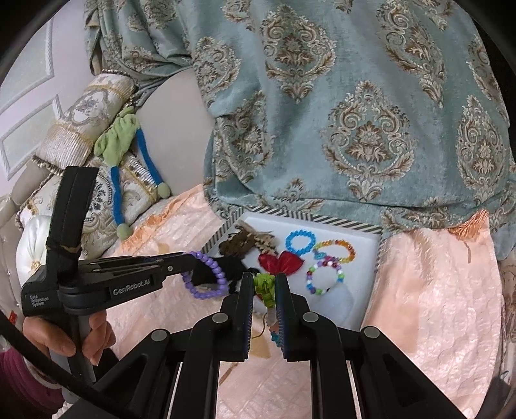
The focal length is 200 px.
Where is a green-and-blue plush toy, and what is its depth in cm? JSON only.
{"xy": [113, 143], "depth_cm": 67.2}
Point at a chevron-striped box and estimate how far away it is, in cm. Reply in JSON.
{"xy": [344, 304], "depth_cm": 23.2}
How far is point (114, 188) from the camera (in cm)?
66.9
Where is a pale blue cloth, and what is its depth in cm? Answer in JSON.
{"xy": [366, 111], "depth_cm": 32.2}
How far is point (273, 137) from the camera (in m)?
0.43
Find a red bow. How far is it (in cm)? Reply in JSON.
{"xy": [289, 262], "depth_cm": 34.2}
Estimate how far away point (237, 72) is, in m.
0.41
